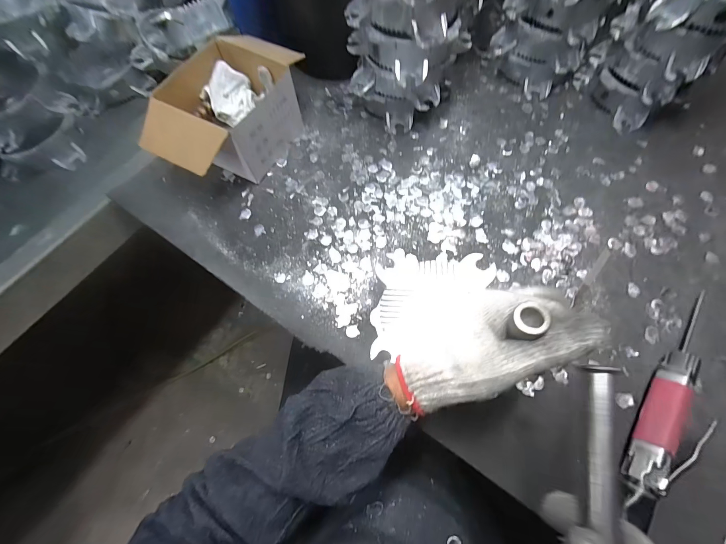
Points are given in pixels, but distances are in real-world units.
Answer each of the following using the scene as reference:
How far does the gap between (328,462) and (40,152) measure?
656 mm

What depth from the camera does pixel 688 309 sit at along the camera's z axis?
1.236 feet

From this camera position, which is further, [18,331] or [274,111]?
[18,331]

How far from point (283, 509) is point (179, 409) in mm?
1114

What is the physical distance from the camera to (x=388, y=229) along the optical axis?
0.438 meters

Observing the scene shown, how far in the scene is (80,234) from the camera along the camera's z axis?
0.484m

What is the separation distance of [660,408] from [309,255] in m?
0.419

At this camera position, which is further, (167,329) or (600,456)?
(167,329)

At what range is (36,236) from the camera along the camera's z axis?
1.587ft

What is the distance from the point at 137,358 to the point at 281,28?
4.381 feet

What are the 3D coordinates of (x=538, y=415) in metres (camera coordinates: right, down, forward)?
(0.188, 0.154, 0.340)

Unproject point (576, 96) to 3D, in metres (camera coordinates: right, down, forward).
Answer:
(0.354, -0.291, 0.524)

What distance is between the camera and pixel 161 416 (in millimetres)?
1133

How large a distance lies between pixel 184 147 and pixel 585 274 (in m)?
0.531

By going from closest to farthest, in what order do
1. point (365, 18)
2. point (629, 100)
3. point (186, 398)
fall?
point (365, 18) → point (629, 100) → point (186, 398)

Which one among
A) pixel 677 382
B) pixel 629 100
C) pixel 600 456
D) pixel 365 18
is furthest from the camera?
pixel 629 100

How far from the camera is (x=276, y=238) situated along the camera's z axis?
0.439 meters

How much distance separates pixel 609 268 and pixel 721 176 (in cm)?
25.0

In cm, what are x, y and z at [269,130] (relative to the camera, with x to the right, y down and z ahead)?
(-13.1, -20.0, 44.4)

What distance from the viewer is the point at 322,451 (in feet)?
0.839

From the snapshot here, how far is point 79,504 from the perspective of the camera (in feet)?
3.750

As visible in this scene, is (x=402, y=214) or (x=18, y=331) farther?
(x=18, y=331)

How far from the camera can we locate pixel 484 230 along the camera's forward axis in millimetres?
430
